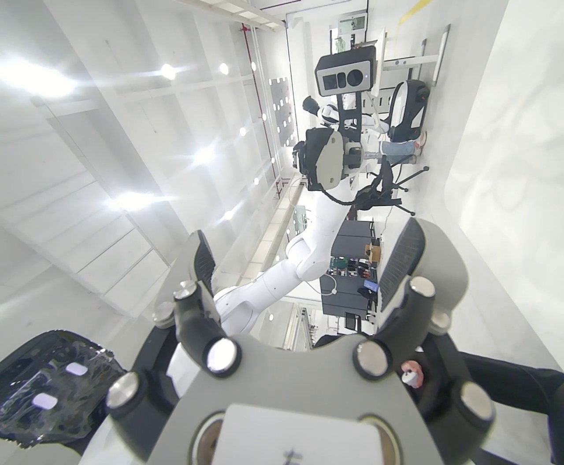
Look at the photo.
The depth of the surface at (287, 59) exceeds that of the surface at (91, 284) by ten feet.
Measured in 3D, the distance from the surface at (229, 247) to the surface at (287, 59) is eighteen feet.
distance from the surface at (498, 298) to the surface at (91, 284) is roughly fourteen feet
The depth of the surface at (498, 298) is four feet.
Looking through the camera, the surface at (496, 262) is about one foot away.
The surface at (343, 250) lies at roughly fifteen feet from the camera.
